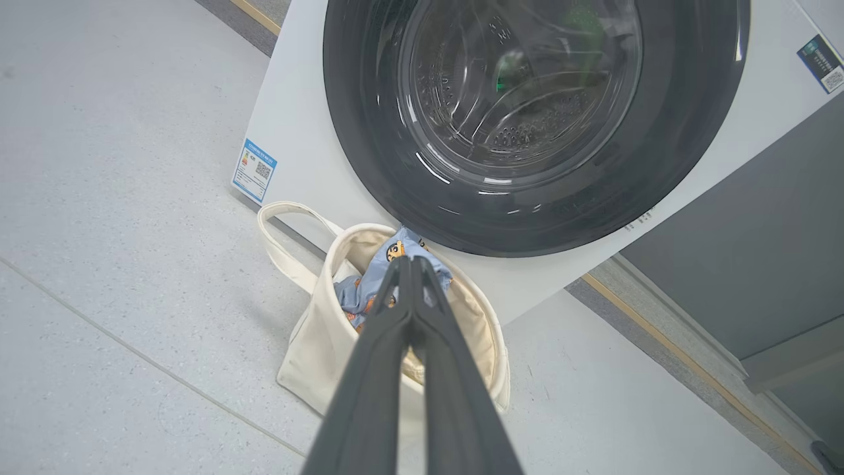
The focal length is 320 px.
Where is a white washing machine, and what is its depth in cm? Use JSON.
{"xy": [511, 124], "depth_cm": 49.9}
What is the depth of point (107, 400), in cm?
38.0
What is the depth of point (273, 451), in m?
0.458
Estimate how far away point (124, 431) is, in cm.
37.2
